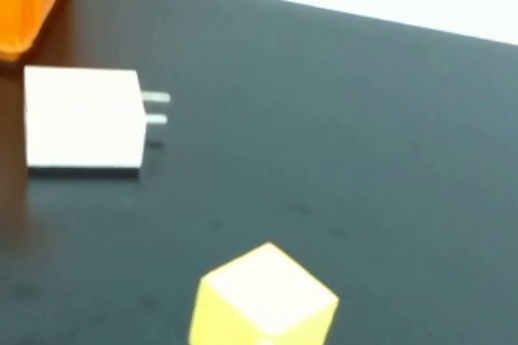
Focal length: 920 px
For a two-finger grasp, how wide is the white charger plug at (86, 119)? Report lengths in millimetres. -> Approximately 47 millimetres
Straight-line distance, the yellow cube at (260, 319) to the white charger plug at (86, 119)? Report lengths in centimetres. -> Approximately 14.0 centimetres
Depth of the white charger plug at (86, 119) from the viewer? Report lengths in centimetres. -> Approximately 41.0 centimetres
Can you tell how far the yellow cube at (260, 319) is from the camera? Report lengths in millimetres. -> Approximately 324 millimetres
